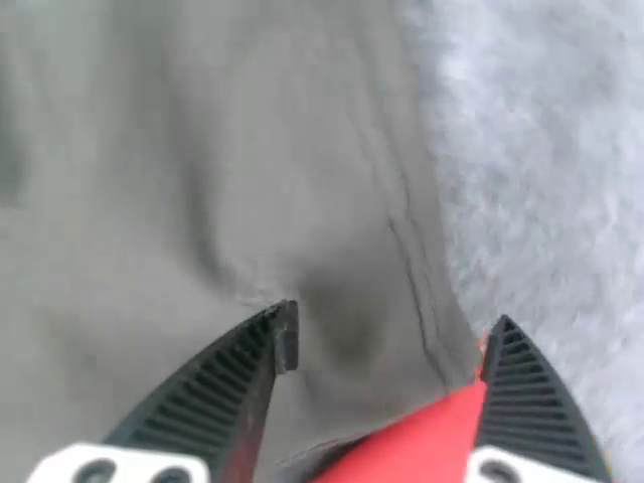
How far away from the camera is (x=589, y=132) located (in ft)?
0.565

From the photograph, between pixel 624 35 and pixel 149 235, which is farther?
pixel 624 35

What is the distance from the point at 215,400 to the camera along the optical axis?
0.300 feet

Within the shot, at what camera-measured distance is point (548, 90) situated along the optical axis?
165 millimetres

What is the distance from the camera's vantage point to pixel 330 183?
14.8cm

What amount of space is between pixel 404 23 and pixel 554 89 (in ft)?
0.202

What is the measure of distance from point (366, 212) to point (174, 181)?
0.062 meters

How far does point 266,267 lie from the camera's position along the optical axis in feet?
0.496

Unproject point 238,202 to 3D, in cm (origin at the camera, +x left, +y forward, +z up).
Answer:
(3.0, 14.5, 1.3)

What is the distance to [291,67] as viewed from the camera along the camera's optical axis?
138 mm

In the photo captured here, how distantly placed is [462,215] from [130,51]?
123 millimetres

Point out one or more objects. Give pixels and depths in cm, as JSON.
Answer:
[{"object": "flat red shirt", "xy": [423, 443], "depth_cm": 17.0}, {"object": "folded dark olive shirt", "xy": [201, 171], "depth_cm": 14.1}]

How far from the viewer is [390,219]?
0.508ft

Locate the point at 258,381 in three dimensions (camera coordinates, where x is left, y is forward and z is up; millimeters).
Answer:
(16, 101, -31)

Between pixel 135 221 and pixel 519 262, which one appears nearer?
pixel 135 221

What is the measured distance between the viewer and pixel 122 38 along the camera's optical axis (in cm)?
12.6

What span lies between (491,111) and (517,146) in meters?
0.017

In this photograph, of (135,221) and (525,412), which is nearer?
(525,412)
